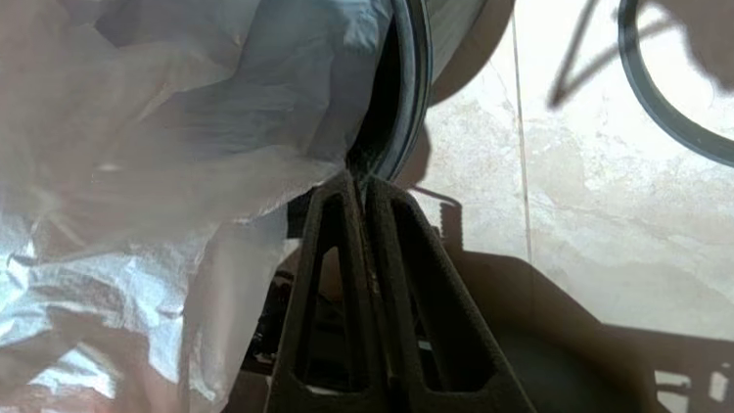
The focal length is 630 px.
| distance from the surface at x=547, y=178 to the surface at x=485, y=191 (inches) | 2.4 |
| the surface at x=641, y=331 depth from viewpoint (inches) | 25.4 |
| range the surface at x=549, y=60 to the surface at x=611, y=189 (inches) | 5.1 |
